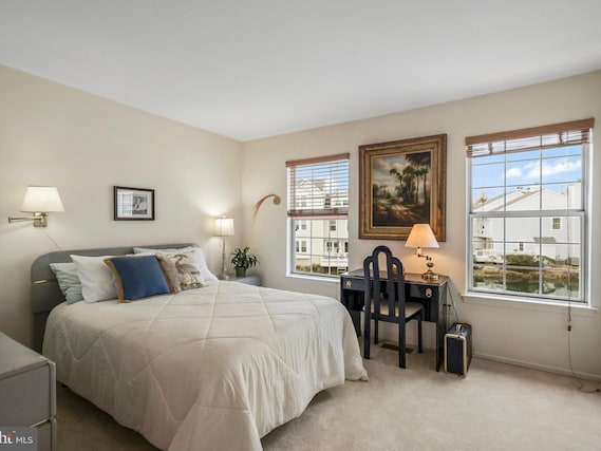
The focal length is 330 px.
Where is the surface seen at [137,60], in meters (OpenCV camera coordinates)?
(-1.25, -1.27, 2.55)

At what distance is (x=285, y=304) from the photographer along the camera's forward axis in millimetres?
2557

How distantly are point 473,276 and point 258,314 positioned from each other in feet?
7.63

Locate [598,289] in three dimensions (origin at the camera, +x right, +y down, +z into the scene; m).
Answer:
(2.47, 0.53, 2.73)

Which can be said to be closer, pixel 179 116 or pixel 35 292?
pixel 35 292

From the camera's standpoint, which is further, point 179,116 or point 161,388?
point 179,116

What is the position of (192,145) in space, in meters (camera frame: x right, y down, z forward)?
(-1.35, -1.01, 4.18)

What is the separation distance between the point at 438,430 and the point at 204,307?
5.81 ft

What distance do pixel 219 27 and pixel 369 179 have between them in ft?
7.51

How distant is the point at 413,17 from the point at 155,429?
2.73 metres

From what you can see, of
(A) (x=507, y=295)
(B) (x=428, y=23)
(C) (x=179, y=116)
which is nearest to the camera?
(B) (x=428, y=23)

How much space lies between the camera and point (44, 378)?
4.47ft

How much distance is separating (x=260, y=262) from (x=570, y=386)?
11.6 feet

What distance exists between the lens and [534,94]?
9.77 feet

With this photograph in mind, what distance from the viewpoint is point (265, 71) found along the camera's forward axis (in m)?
2.74

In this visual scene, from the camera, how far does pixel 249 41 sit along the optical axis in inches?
90.8

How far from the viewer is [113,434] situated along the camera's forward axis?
6.59 feet

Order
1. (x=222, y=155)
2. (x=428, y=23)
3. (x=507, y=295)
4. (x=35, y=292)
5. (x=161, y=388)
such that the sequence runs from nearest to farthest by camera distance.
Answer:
1. (x=161, y=388)
2. (x=428, y=23)
3. (x=35, y=292)
4. (x=507, y=295)
5. (x=222, y=155)

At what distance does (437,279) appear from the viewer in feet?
10.4

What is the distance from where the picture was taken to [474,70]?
107 inches

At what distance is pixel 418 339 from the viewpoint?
3.38 meters

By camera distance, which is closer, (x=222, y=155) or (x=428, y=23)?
(x=428, y=23)

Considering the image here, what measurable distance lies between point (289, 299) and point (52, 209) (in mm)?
2027
